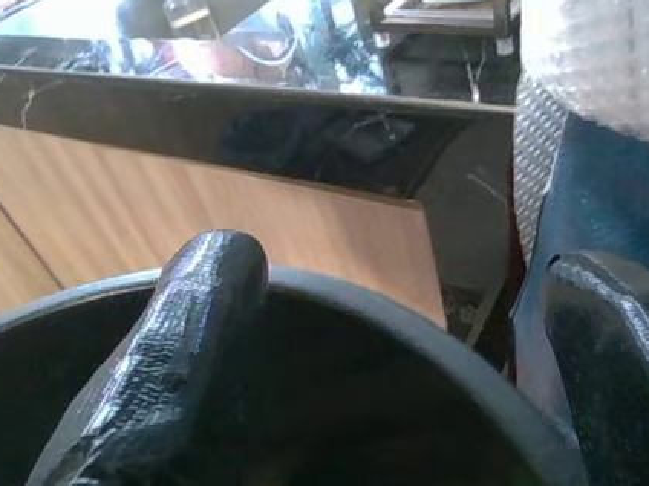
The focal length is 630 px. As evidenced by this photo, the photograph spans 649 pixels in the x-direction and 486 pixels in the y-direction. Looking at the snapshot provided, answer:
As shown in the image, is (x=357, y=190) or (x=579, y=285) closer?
(x=579, y=285)

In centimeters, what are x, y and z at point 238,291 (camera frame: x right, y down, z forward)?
(-1.1, 0.6, 8.2)

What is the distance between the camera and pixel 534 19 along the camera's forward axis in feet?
0.76

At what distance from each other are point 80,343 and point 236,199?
1.419 feet

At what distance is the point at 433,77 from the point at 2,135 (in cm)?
74.5

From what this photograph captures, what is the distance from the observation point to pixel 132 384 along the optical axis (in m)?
0.06

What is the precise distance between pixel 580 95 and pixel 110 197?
735 mm

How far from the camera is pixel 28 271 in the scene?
1174 millimetres

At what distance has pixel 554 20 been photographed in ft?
0.71

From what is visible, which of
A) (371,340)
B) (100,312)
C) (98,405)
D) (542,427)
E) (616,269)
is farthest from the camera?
(100,312)

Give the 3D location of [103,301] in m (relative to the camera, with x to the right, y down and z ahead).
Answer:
(-0.079, 0.021, 0.228)

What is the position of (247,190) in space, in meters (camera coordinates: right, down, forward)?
(-0.079, -0.054, 0.637)

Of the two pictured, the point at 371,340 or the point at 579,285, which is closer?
the point at 579,285

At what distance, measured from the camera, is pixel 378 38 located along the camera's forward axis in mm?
494

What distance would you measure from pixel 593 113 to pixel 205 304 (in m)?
0.20

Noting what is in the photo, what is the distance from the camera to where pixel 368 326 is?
18.1 centimetres

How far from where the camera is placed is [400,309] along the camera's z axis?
17.6 centimetres

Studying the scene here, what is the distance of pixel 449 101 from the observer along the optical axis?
1.315 feet

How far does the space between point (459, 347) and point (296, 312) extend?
0.200 feet

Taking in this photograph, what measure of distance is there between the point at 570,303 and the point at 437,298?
46.5cm

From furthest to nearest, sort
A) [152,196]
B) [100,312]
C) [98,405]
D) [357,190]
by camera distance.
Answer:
1. [152,196]
2. [357,190]
3. [100,312]
4. [98,405]

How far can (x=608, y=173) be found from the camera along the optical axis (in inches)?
10.14
